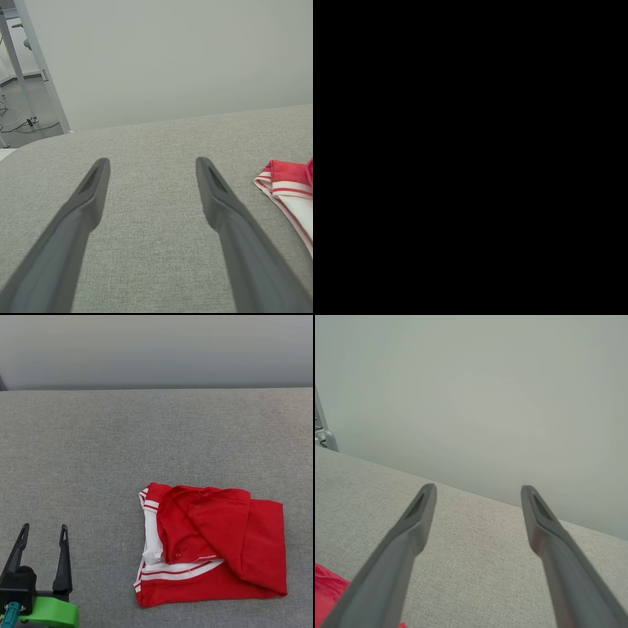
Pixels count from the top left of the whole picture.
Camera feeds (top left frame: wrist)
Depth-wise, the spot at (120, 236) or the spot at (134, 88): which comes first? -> spot at (120, 236)
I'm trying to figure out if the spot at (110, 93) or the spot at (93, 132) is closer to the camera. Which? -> spot at (93, 132)
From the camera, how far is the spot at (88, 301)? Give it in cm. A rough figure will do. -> 18
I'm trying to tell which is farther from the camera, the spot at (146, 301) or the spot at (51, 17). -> spot at (51, 17)
